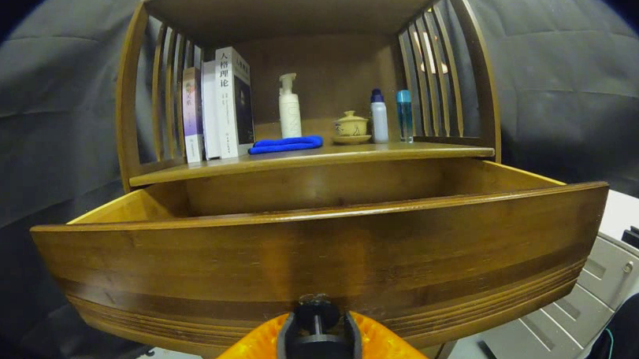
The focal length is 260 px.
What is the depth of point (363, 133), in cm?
51.0
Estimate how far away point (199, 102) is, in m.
0.437
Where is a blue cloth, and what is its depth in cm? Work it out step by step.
Position in the image: (269, 146)
Endpoints: (250, 148), (322, 140)
Size in the image = √((322 - 250)² + (148 - 140)²) = 72 px
Real size ≈ 14.0 cm
Depth = focal length × real size / size in the image = 260 × 14.0 / 72 = 50.6 cm
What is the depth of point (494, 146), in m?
0.289
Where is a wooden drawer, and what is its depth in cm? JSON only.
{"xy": [440, 244], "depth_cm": 13.3}
